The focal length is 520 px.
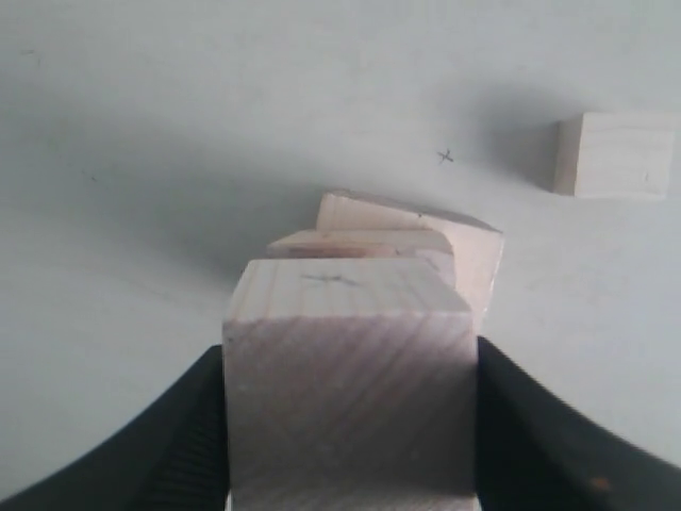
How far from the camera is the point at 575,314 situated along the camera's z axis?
0.971 ft

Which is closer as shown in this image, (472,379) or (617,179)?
(472,379)

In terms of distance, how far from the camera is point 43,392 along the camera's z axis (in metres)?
0.346

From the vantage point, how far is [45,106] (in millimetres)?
323

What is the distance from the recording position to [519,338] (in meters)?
0.301

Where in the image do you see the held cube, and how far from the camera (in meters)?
[351, 383], 0.100 meters

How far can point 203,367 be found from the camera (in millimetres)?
104

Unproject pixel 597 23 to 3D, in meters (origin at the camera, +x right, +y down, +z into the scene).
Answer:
(0.135, -0.110, 0.277)

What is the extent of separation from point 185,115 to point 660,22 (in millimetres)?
263

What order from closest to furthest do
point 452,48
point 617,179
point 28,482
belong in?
point 617,179, point 452,48, point 28,482

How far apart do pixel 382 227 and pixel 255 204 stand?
11.0cm

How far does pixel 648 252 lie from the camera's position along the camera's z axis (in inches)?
11.31

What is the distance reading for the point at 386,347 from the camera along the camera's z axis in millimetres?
100

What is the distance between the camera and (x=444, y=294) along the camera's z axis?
0.110m

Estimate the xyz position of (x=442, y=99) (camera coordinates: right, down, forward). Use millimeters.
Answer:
(57, -75, 292)

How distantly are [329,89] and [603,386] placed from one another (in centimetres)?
22.9

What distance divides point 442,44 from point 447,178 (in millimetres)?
73

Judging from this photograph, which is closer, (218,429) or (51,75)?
(218,429)
